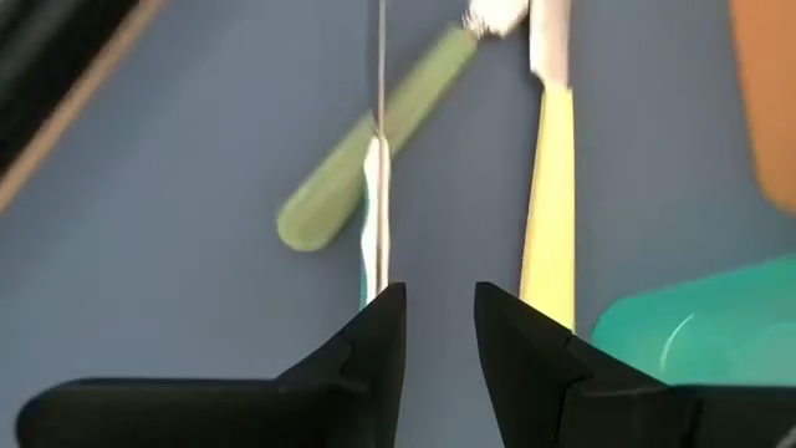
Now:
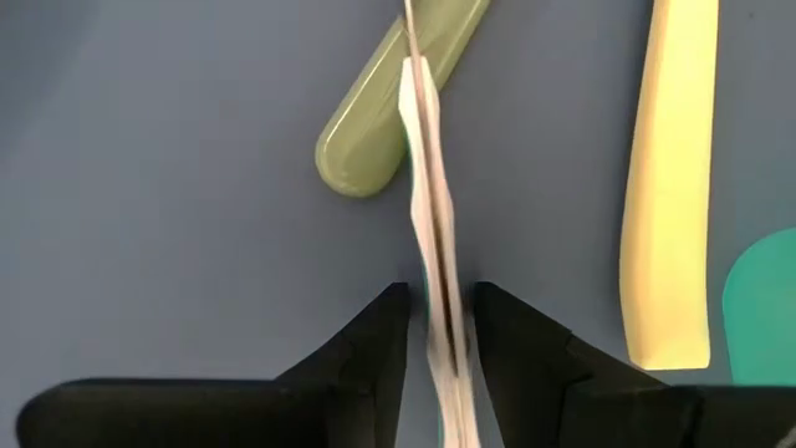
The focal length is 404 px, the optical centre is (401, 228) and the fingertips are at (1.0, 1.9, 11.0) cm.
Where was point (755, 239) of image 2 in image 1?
[611, 301]
